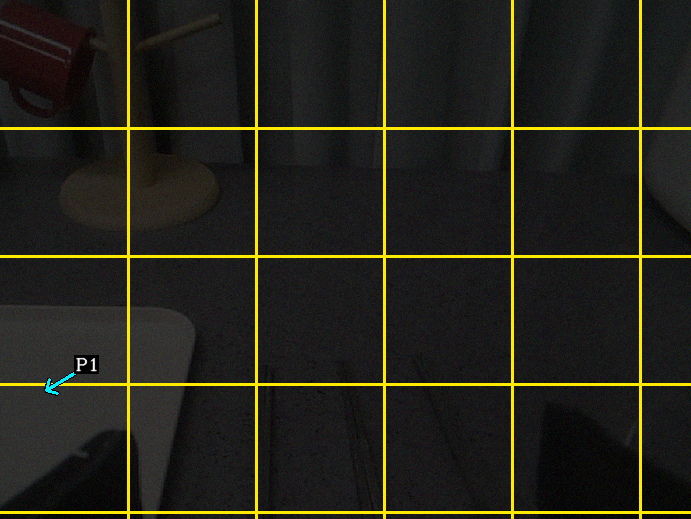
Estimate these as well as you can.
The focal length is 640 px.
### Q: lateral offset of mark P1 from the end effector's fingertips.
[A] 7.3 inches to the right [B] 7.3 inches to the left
[B] 7.3 inches to the left

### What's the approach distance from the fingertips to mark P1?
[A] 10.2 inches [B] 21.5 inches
[A] 10.2 inches

